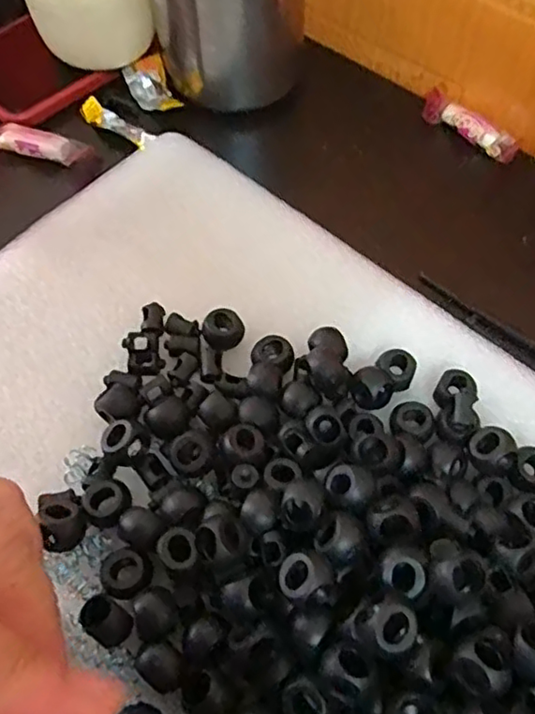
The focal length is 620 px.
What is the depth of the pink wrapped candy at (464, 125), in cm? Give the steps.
Edges: (425, 99), (514, 156)
Actual size ≈ 5.9 cm
Size in the image = √((514 - 425)² + (156 - 99)²) = 106 px
Depth = focal length × actual size / size in the image = 620 × 5.9 / 106 = 34.5 cm
